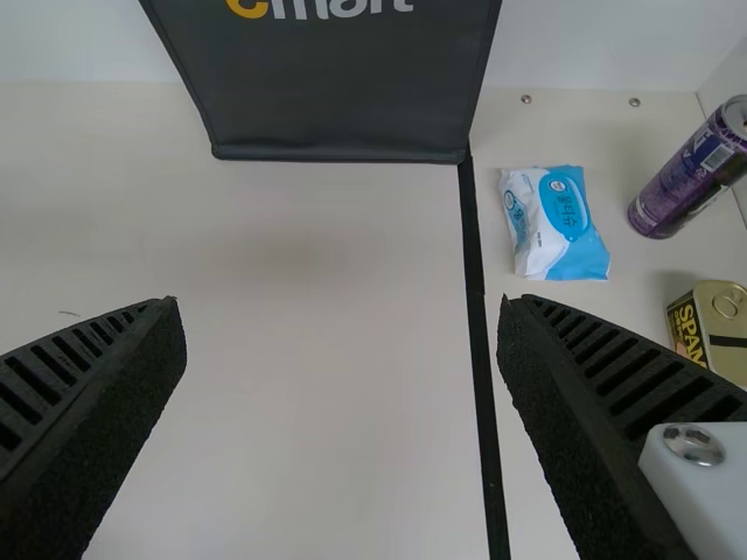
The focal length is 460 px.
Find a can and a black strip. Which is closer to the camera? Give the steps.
Can: at (709, 163), depth ≈ 39.9 cm
Black strip: at (468, 198), depth ≈ 51.8 cm
Depths: 39.9 < 51.8
Closer to the camera: can
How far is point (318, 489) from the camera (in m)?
0.390
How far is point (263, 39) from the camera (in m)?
0.394
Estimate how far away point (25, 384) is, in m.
0.077
